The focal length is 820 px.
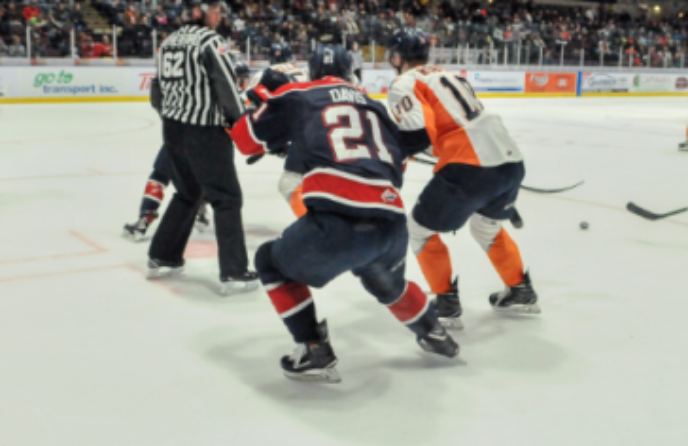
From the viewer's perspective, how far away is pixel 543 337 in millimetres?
3960

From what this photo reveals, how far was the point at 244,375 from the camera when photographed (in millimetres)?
3427

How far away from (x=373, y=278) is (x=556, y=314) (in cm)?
153

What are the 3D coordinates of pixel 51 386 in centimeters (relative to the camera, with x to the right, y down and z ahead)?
(-115, 64, 326)

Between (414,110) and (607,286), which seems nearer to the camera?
(414,110)

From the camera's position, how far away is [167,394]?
321 centimetres

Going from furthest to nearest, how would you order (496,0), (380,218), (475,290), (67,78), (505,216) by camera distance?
(496,0) > (67,78) > (475,290) > (505,216) > (380,218)

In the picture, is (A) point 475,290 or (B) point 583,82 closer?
(A) point 475,290

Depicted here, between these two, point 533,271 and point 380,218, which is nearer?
point 380,218

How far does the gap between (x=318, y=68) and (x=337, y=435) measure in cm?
142

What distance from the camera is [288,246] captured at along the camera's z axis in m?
3.08

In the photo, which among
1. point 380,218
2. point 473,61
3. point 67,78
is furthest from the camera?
point 473,61

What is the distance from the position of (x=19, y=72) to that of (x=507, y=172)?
1481cm

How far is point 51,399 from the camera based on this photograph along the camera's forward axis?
3138 millimetres

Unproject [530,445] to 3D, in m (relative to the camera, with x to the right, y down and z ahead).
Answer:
(0.64, 0.76, 2.81)

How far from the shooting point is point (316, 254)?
3033 millimetres

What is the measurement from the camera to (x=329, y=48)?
3.27 meters

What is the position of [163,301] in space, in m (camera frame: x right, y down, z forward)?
(-0.97, 0.42, 4.43)

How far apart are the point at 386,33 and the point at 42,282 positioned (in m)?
17.7

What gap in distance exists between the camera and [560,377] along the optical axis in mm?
3446

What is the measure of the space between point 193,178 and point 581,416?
2670mm

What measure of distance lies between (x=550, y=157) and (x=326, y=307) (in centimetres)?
705

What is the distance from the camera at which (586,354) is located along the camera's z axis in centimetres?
372
